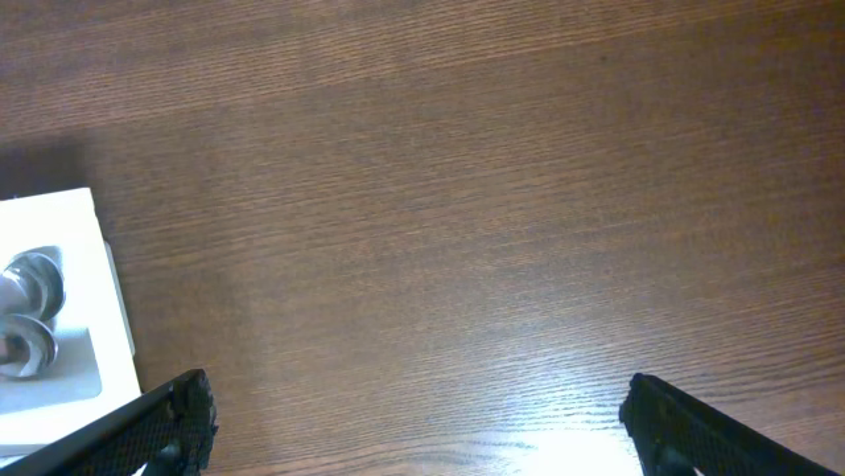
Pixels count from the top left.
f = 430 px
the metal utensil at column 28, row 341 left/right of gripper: Left
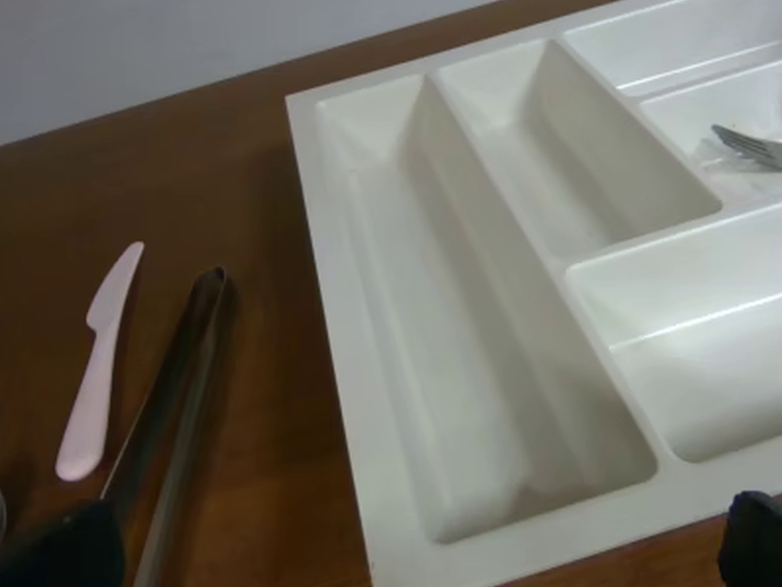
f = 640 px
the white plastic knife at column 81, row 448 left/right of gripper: Left
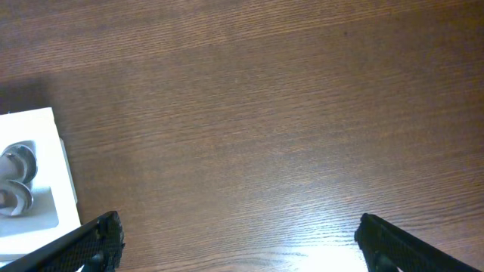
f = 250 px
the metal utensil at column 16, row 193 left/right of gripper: Left
